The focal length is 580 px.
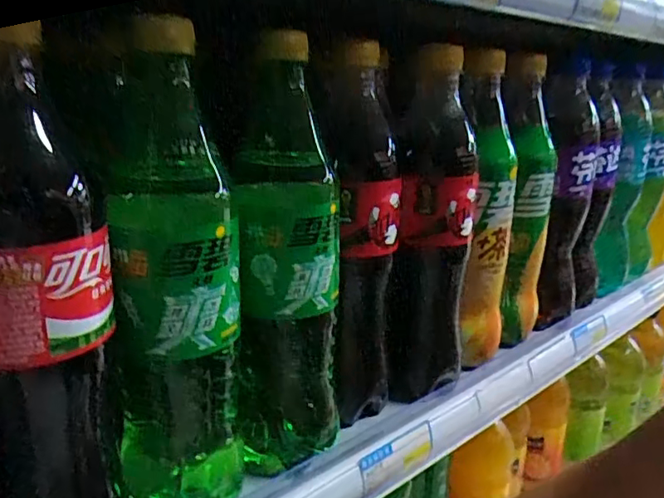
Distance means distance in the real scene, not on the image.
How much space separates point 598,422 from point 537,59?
54.2 cm

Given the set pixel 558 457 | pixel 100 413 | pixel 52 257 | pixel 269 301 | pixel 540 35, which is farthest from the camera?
pixel 558 457

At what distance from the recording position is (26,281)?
0.665 ft

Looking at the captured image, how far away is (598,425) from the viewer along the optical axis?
2.529ft

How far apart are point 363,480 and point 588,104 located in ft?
1.18

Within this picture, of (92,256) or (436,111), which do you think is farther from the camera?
(436,111)

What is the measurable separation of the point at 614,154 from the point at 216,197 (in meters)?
0.41

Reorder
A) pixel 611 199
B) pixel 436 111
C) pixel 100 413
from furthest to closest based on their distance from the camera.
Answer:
pixel 611 199 → pixel 436 111 → pixel 100 413

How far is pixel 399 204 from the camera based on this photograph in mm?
348

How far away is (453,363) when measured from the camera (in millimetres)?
415

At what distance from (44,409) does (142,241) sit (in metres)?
0.09

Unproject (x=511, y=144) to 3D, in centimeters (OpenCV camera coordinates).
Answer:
(13.4, -7.8, 43.1)

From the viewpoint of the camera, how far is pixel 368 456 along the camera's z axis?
362 mm

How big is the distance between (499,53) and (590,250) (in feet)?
0.81

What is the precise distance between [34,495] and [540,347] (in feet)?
1.30

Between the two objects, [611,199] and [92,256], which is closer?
[92,256]

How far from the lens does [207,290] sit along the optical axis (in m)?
0.26

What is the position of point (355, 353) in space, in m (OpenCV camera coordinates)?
(0.016, 0.070, 0.385)

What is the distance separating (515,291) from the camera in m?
0.49

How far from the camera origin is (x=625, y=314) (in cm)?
62.7

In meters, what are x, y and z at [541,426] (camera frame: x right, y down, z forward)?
(0.259, 0.219, 0.714)

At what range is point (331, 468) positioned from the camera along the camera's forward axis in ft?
1.13
